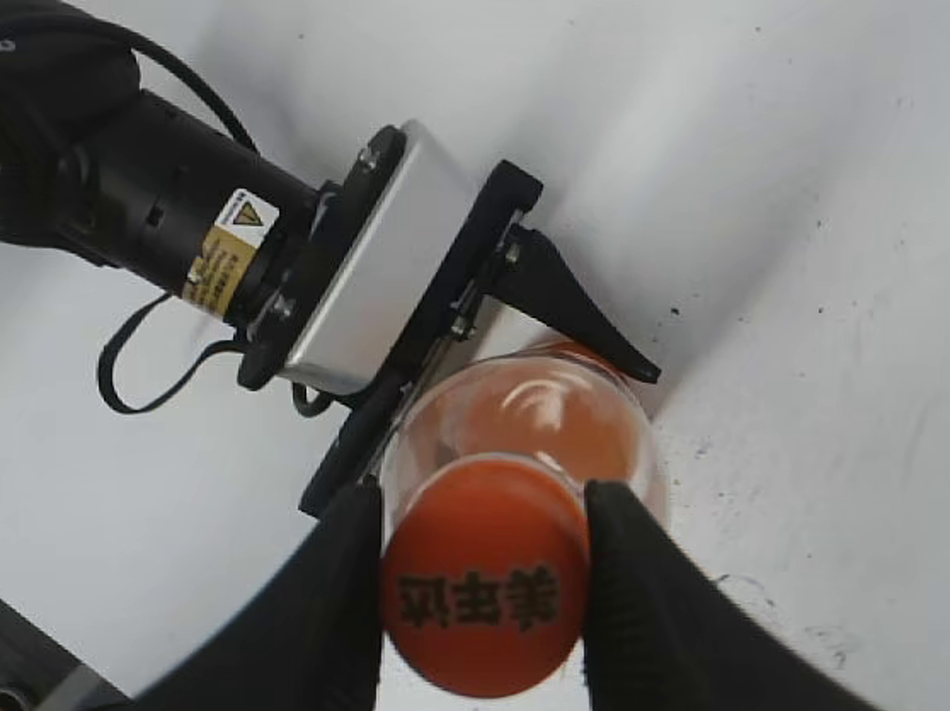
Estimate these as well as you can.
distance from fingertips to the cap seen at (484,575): 1.8 cm
